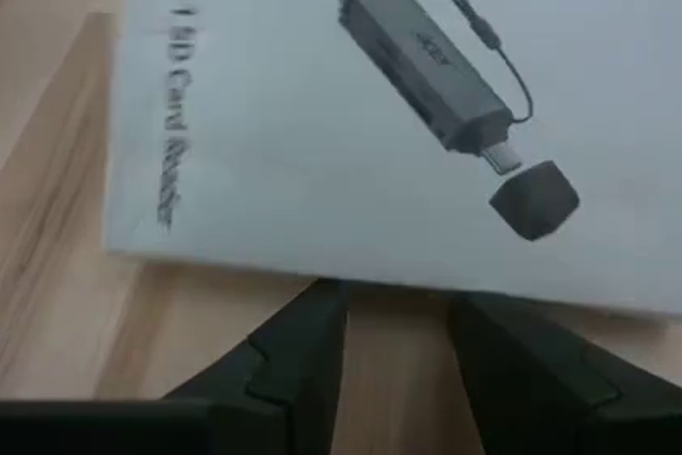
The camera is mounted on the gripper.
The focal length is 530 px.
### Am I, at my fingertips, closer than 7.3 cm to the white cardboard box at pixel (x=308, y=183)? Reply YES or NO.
YES

